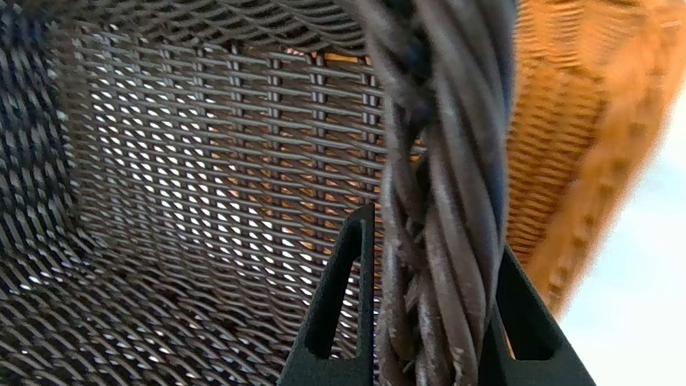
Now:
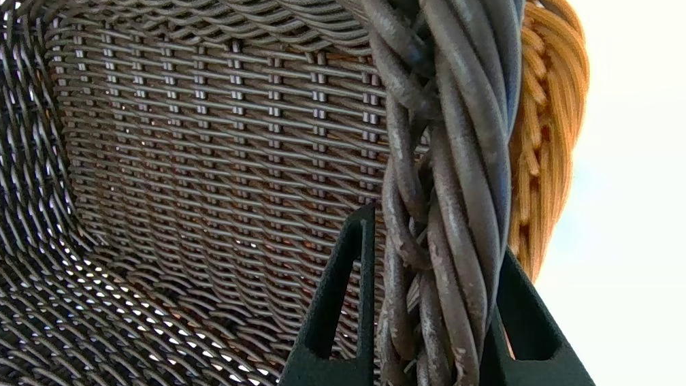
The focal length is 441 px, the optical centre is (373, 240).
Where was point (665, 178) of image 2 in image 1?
out of view
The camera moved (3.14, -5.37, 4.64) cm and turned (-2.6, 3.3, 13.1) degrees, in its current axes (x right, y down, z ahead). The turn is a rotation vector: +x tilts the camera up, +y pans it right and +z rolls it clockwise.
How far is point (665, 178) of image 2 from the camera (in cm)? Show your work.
Same point in image 1: out of view, so can't triangulate
Depth by eye ≈ 20.6 cm
